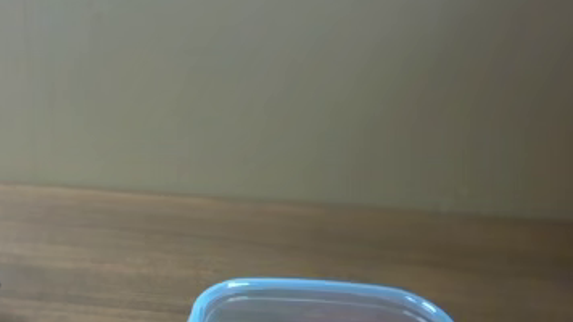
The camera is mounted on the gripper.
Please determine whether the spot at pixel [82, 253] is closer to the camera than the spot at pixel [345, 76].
yes

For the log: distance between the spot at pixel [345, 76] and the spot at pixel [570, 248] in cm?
31.7

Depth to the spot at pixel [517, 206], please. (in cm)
68.2

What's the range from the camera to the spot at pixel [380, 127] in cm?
62.9

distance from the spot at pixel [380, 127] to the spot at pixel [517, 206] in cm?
20.7

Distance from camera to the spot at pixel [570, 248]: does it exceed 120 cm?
no

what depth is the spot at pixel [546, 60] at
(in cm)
62.1

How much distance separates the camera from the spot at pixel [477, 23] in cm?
59.9

